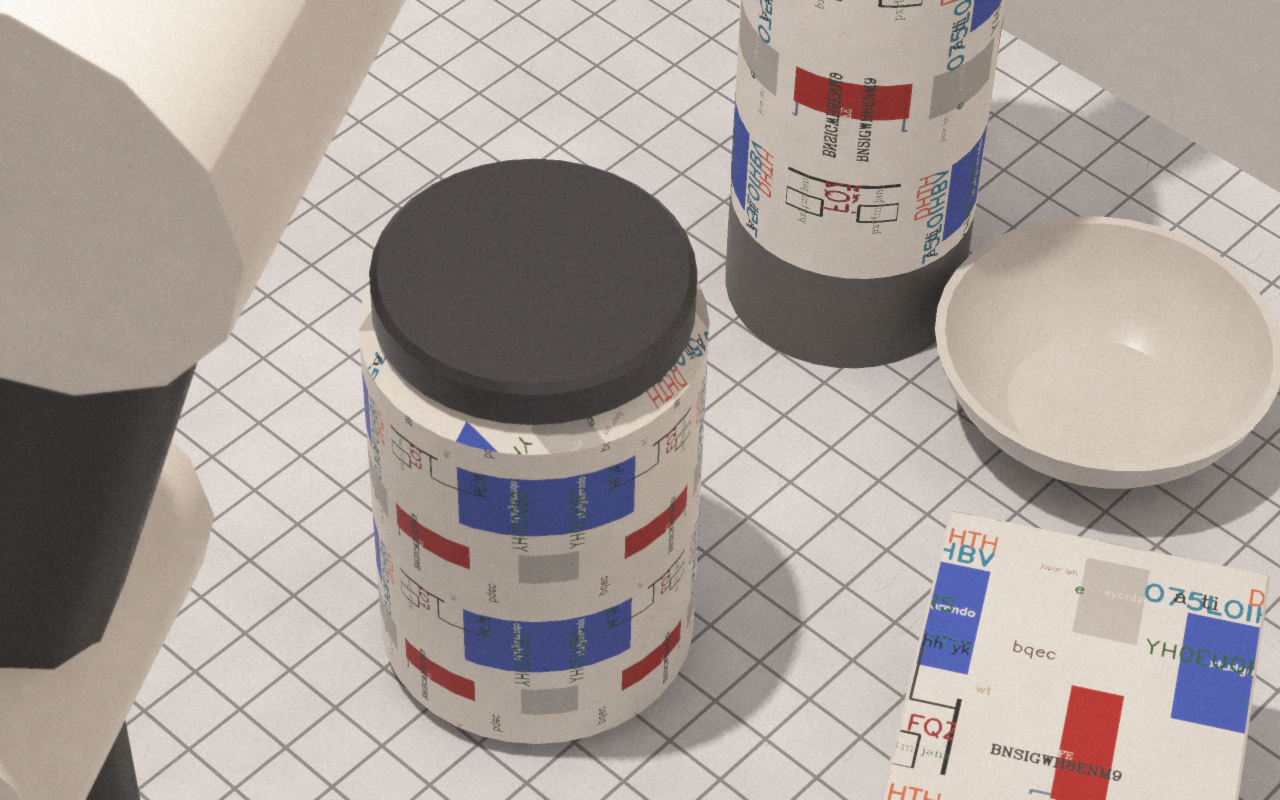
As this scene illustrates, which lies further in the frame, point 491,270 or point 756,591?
point 756,591

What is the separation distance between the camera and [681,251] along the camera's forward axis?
747 millimetres

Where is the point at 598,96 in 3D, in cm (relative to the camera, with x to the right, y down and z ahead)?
(-1.4, -10.2, 100.3)

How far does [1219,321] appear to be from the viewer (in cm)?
91.2

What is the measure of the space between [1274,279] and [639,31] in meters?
0.23

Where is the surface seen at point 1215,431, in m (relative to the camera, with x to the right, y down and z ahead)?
(0.172, 0.009, 0.892)

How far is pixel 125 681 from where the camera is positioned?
0.61 m

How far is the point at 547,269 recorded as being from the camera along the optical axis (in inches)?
29.22

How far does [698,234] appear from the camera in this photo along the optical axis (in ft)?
3.15

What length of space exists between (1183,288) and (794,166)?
0.14 m

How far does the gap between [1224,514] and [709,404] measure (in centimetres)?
15.8

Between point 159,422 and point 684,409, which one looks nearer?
point 159,422

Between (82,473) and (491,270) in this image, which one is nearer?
(82,473)

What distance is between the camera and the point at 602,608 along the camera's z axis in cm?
78.0

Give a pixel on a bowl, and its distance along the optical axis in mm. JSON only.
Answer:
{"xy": [1107, 350], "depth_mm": 924}

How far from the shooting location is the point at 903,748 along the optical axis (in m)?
0.75

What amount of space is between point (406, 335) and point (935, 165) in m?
0.21

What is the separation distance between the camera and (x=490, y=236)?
0.75 metres
